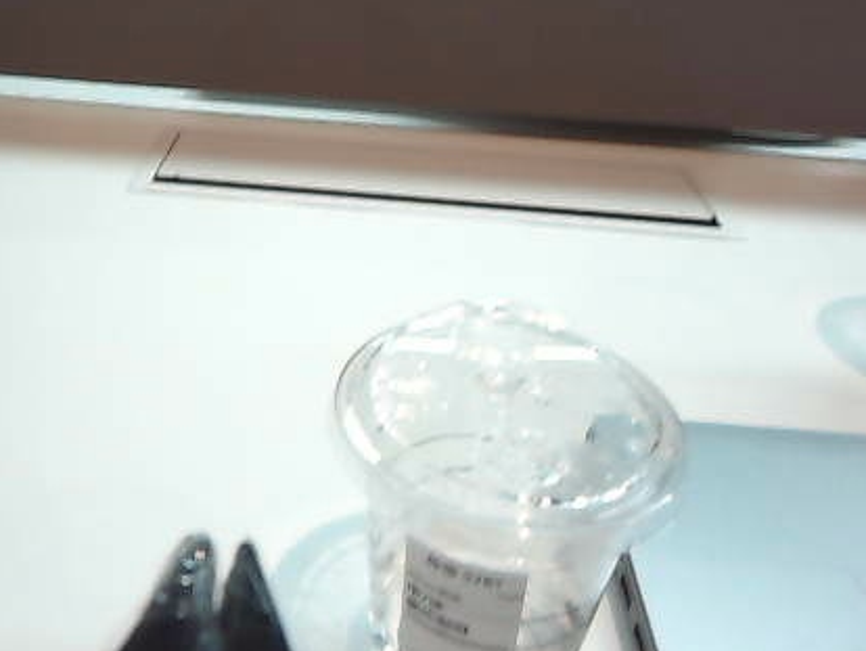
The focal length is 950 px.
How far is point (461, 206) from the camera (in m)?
0.640
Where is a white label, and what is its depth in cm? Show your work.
Pixel: (461, 610)
Edge pixels: (402, 615), (516, 626)
Apparent size = sqrt((516 - 402)**2 + (626 - 615)**2) = 115 px
Physical size ~ 3.1 cm
Distance = focal length * physical size / apparent size = 950 * 3.1 / 115 = 25.6 cm
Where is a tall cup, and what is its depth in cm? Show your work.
Pixel: (517, 455)
Edge pixels: (372, 516), (678, 475)
Apparent size = sqrt((678 - 372)**2 + (516 - 475)**2) = 309 px
Physical size ~ 7.9 cm
Distance = focal length * physical size / apparent size = 950 * 7.9 / 309 = 24.3 cm
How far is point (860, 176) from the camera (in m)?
0.723
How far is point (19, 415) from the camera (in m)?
0.421
